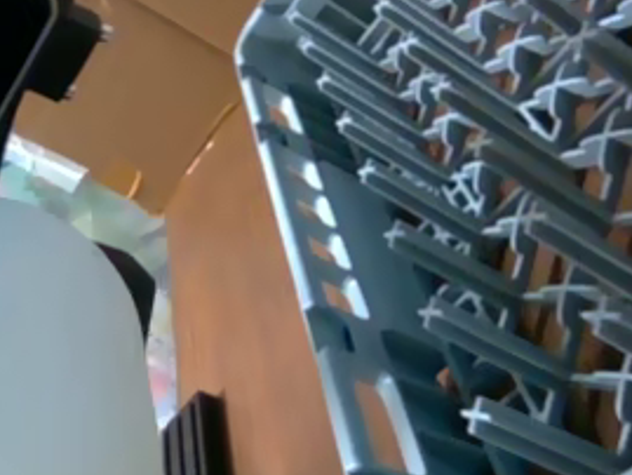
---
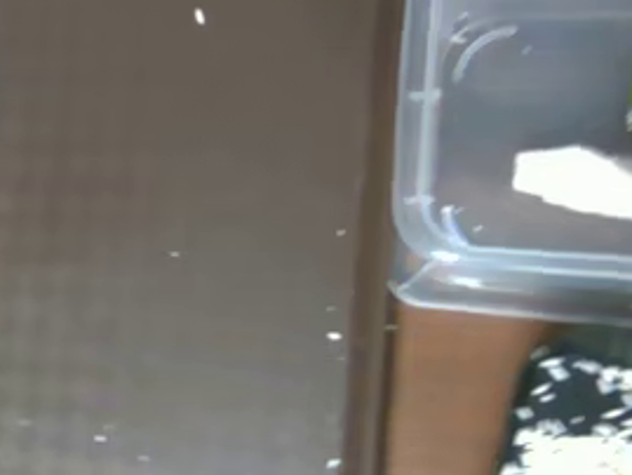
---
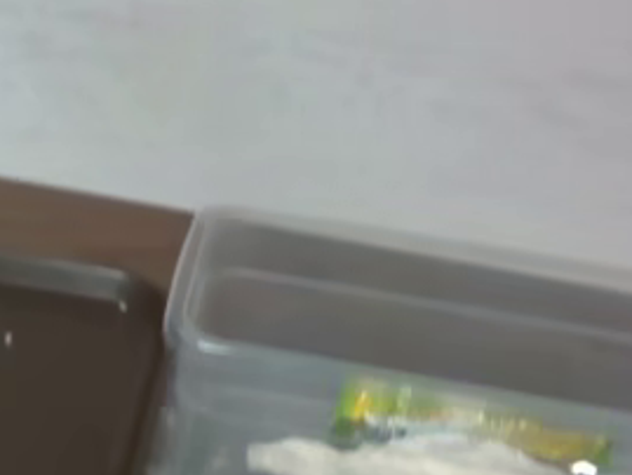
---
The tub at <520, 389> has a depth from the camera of 414 mm.
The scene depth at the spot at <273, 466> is 339 mm.
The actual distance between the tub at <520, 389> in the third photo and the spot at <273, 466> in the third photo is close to 145 mm.
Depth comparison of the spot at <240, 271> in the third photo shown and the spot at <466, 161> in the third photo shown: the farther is the spot at <466, 161> in the third photo shown.
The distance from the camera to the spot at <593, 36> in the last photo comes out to 571 mm.
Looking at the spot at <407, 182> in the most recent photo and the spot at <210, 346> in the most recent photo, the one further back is the spot at <407, 182> in the most recent photo.
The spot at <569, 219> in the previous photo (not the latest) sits 328 mm from the camera.
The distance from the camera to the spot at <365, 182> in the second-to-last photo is 341 mm.
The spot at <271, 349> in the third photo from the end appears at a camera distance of 583 mm.
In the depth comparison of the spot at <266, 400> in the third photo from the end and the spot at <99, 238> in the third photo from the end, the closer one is the spot at <266, 400> in the third photo from the end.
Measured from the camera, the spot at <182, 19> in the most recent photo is 556 mm away.
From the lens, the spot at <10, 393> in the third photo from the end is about 71 mm away.
